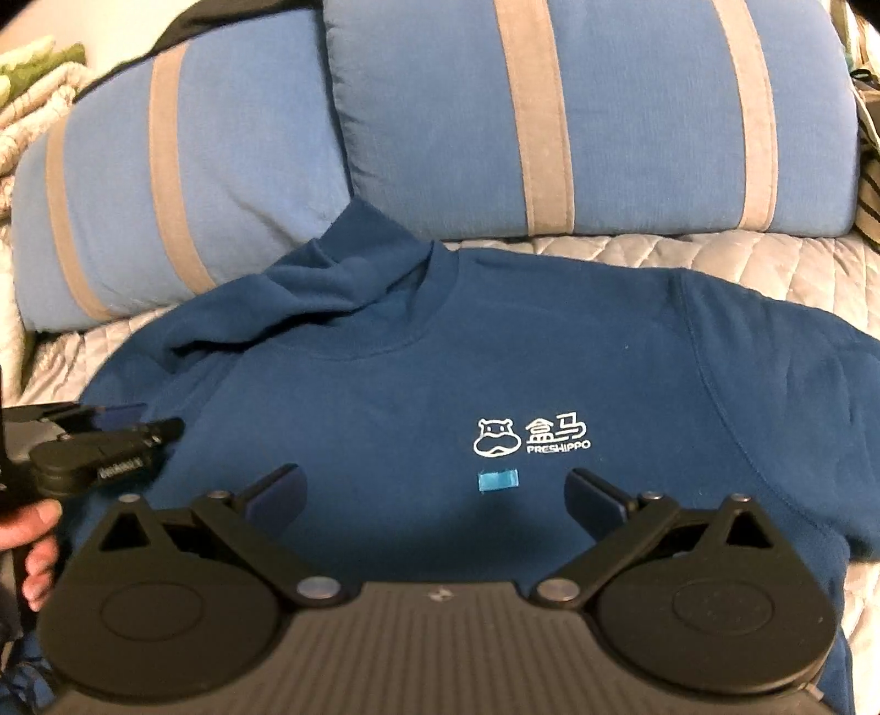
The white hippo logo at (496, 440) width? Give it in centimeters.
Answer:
2.2 cm, roughly.
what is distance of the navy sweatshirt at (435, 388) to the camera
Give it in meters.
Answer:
Approximately 0.243 m.
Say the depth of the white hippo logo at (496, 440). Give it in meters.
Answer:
Looks like 0.210 m.
